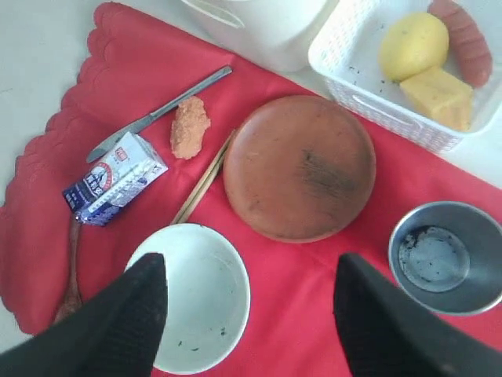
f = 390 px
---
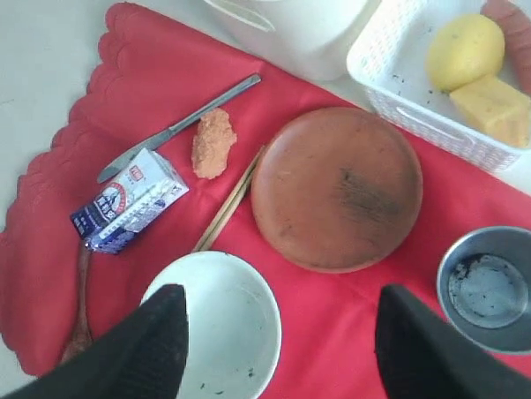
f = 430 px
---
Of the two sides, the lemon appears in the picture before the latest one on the right.
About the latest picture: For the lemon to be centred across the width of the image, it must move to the left.
